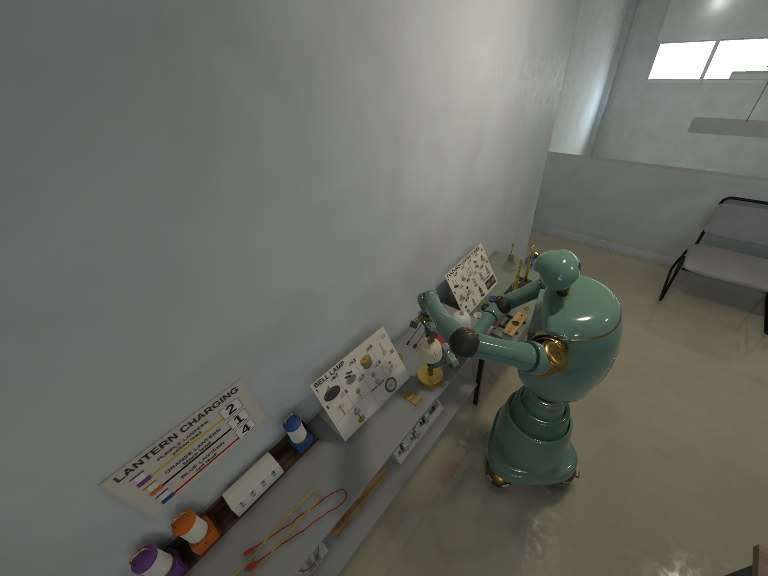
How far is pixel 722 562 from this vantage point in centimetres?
153.6

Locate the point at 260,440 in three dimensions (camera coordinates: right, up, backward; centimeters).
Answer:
(-48.3, -59.7, -126.3)

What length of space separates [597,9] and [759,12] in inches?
120.06

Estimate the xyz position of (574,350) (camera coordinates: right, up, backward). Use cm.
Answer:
(63.5, -20.8, -107.6)

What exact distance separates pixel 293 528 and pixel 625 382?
2.35 m

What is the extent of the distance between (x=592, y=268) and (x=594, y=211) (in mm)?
635

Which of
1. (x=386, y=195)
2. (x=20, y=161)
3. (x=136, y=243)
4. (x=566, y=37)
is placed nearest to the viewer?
(x=20, y=161)

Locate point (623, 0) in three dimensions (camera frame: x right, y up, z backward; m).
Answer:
(4.488, 5.387, -6.047)

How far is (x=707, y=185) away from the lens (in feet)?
9.02

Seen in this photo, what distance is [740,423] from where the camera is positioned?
6.598 feet

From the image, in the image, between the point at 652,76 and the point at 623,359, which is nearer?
the point at 623,359

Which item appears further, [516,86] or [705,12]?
[705,12]

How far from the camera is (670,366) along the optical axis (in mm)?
2362

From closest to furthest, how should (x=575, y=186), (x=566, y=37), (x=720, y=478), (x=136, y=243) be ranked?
(x=136, y=243) < (x=720, y=478) < (x=566, y=37) < (x=575, y=186)

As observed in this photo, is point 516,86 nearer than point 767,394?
Yes

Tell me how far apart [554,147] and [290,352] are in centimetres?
677.6

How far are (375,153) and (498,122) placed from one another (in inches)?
38.90

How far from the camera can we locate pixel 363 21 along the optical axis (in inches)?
36.98

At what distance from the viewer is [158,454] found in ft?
3.11

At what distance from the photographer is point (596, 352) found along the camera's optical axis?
3.501ft

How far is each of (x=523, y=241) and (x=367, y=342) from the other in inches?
83.13

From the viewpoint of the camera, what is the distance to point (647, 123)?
732.1cm

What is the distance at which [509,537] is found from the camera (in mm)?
1685
